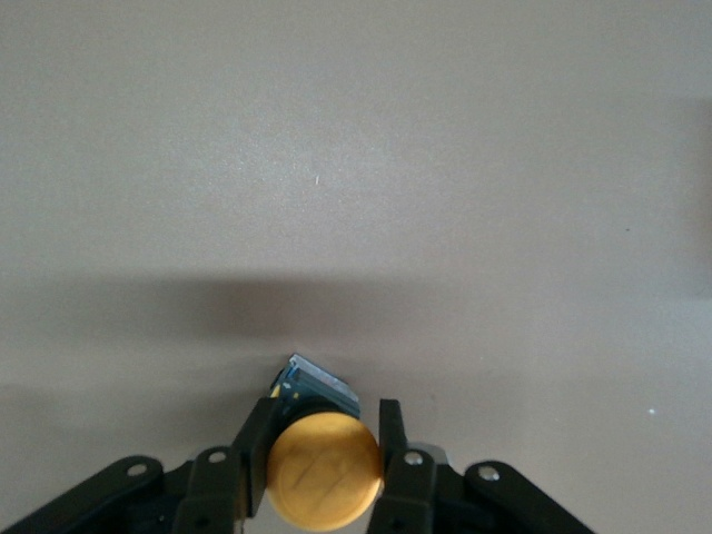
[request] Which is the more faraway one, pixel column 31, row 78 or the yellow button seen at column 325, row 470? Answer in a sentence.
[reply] Of the pair pixel column 31, row 78 and the yellow button seen at column 325, row 470, the one farther out is pixel column 31, row 78.
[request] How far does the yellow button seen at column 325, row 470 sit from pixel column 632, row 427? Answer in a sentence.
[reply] The segment joining pixel column 632, row 427 and the yellow button seen at column 325, row 470 has a length of 20.0 centimeters.
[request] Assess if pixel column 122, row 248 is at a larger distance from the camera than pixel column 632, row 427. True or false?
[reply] False
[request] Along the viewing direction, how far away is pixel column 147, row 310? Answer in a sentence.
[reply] By my estimate, pixel column 147, row 310 is 19.8 centimeters from the camera.
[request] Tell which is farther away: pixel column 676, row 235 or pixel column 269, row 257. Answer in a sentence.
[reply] Comparing pixel column 676, row 235 with pixel column 269, row 257, the object at greater depth is pixel column 676, row 235.
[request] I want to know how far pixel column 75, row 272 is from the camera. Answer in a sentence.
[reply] Pixel column 75, row 272 has a depth from the camera of 19.2 centimeters.
